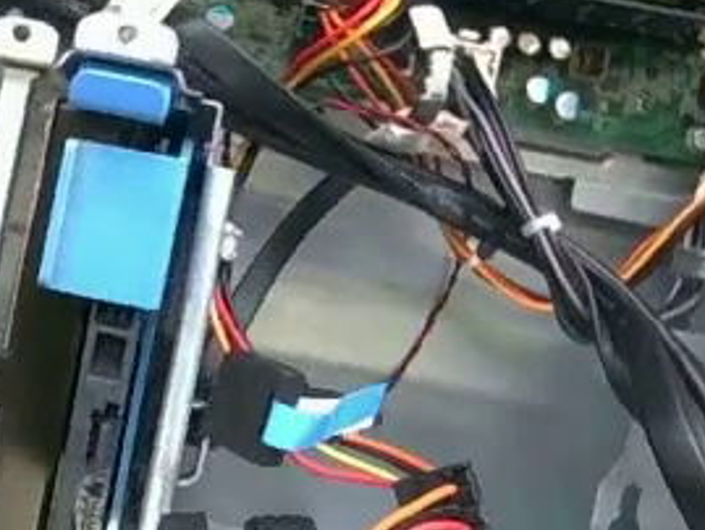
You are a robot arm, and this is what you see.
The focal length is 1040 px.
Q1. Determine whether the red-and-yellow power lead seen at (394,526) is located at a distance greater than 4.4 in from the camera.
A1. yes

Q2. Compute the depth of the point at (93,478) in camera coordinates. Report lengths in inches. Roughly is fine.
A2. 7

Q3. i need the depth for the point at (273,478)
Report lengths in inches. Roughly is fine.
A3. 13

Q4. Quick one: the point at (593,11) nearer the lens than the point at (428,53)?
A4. no

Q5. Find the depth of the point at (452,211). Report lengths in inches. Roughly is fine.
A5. 11

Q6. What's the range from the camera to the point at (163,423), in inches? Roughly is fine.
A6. 7

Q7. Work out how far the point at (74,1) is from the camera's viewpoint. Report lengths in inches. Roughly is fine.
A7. 10

